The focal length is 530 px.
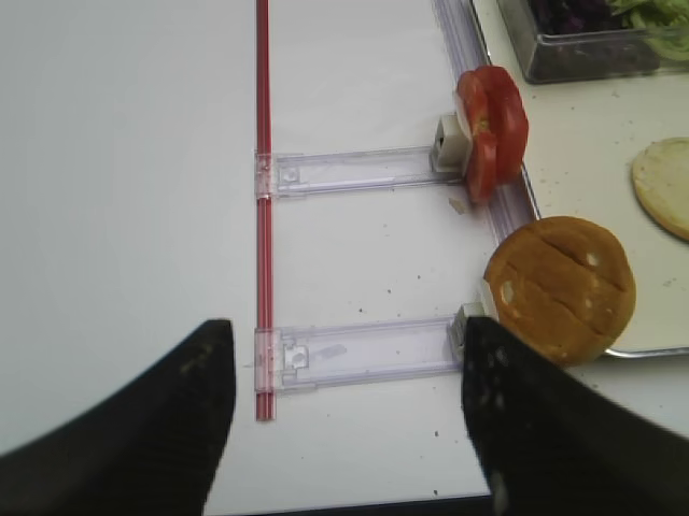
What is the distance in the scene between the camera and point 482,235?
36.7 centimetres

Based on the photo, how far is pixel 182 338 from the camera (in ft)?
1.10

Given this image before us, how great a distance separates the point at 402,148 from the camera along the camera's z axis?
15.97 inches

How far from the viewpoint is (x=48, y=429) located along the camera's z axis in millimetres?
309

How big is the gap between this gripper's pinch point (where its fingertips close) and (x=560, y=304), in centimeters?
20.4

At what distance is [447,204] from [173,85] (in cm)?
24.8

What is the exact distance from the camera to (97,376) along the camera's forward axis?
1.063ft

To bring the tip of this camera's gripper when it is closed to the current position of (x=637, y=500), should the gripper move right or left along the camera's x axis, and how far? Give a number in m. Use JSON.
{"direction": "right", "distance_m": 0.028}

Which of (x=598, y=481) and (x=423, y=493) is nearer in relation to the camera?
(x=598, y=481)

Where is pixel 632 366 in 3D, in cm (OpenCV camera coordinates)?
(17.3, 8.1, 32.2)

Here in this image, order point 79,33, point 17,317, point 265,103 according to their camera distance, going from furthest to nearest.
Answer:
point 79,33 > point 265,103 > point 17,317

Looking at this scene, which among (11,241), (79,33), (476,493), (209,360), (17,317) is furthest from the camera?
(79,33)

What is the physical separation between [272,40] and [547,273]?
31.3 centimetres

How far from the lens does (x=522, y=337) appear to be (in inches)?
11.77

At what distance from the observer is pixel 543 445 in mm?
78

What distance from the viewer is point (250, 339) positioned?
1.095 feet

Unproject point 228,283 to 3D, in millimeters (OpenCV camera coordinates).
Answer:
(-78, 34, 352)

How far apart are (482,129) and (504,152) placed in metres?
0.02

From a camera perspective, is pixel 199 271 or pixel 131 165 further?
pixel 131 165

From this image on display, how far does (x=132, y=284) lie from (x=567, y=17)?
0.40 meters

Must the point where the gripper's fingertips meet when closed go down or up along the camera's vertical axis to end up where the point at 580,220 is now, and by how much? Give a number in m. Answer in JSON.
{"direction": "up", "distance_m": 0.035}

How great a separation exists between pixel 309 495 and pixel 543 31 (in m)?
0.36

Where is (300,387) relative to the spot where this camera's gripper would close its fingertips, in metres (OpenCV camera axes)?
(-0.028, 0.065, 0.196)

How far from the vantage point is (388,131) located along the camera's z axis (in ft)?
1.36

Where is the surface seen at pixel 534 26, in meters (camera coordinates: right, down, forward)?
(0.143, -0.157, 0.403)

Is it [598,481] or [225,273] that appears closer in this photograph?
[598,481]

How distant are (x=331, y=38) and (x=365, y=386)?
1.002 ft
